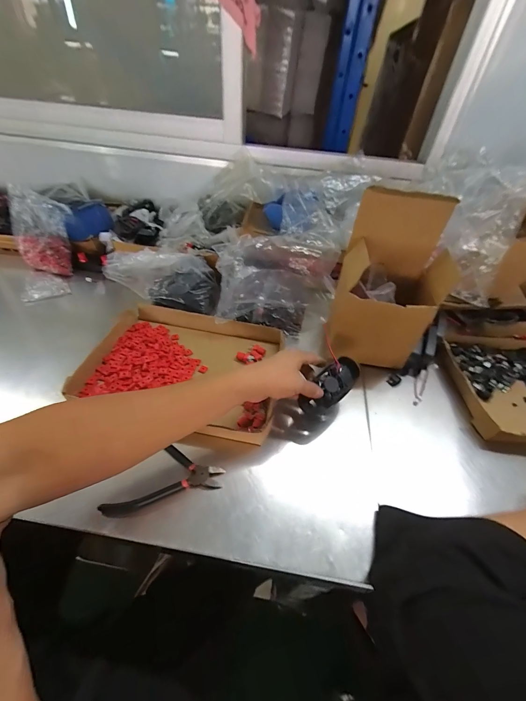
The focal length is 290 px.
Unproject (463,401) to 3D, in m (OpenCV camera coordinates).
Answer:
(0.344, 0.088, 0.499)

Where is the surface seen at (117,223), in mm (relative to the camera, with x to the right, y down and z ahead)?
(-367, -320, 733)

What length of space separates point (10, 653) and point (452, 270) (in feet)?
2.189

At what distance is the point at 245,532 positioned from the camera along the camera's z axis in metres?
0.354

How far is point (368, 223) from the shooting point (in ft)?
1.606

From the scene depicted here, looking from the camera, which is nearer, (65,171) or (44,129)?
(44,129)

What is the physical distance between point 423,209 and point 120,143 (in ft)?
2.579

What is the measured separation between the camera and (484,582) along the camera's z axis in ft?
0.800

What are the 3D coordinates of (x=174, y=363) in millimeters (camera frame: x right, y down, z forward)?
(-160, 23, 524)

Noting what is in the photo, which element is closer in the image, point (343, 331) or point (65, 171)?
point (343, 331)

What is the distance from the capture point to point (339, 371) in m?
0.459

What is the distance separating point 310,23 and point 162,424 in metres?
1.056

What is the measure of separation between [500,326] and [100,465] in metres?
0.779

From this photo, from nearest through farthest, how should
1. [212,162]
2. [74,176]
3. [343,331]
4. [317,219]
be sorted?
[343,331]
[317,219]
[212,162]
[74,176]

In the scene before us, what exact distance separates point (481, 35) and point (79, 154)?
0.966 m

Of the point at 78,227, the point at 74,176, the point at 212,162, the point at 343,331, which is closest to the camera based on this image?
the point at 343,331

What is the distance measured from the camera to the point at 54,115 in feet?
2.390

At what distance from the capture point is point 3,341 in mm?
730

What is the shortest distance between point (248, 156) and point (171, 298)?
1.437 feet

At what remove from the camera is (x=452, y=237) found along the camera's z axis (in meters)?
0.558

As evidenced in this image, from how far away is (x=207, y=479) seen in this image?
15.14 inches

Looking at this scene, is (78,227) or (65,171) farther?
(65,171)

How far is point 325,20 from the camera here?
76.5cm
